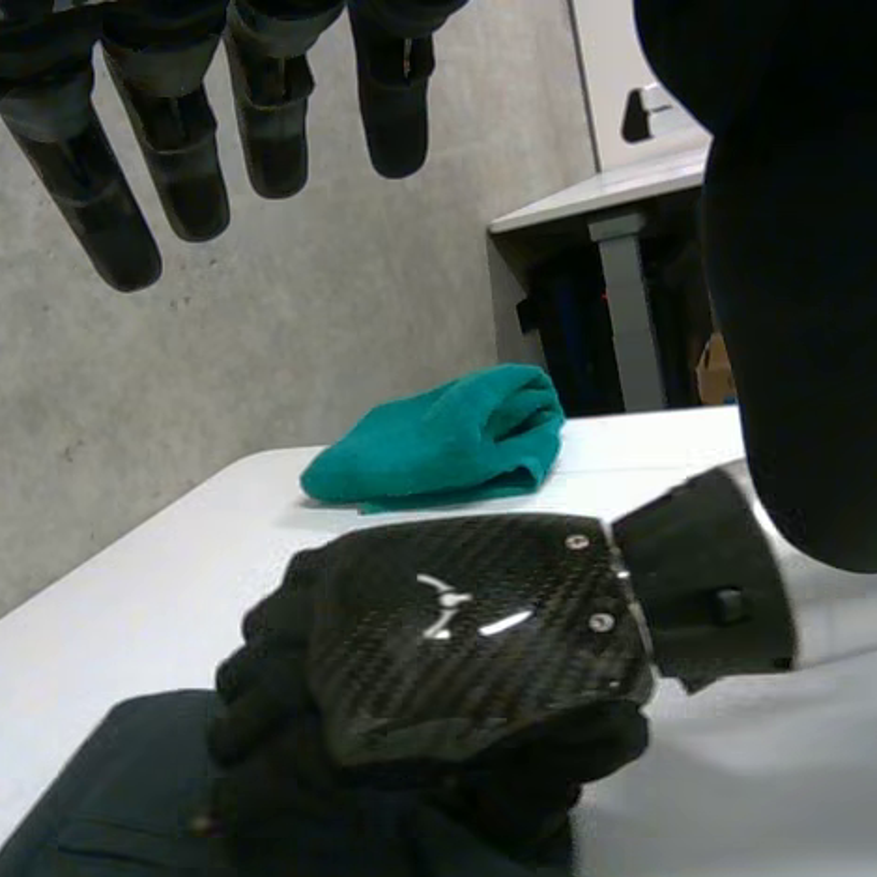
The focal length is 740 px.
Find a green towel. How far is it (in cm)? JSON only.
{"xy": [477, 438], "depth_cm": 58.7}
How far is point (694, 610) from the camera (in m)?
0.228
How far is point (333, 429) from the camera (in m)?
1.142
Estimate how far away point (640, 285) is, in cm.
165.2
